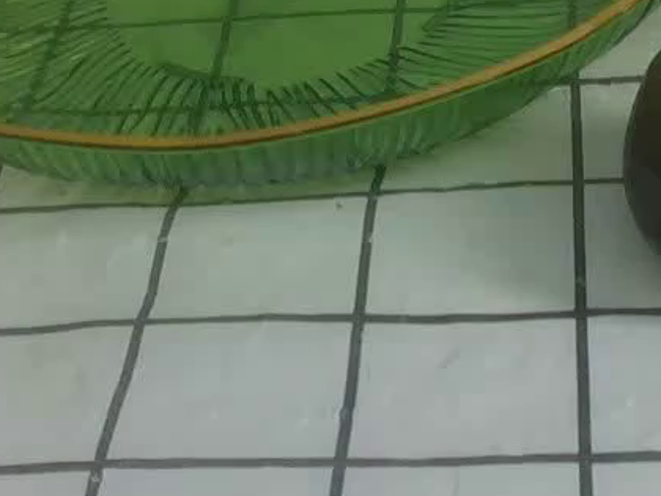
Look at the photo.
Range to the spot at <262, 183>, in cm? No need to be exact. 35
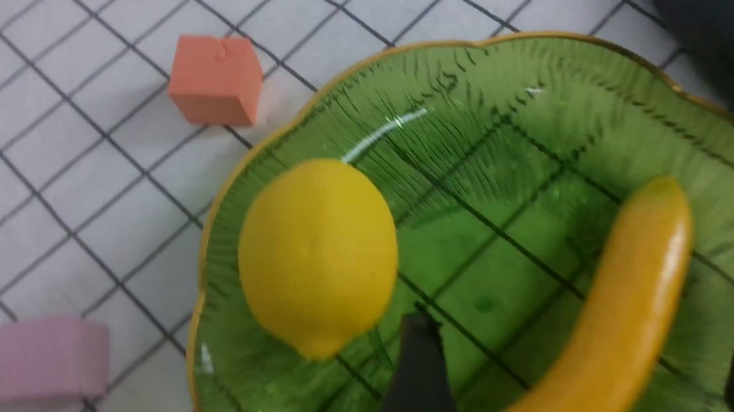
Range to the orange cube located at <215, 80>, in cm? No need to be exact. 29
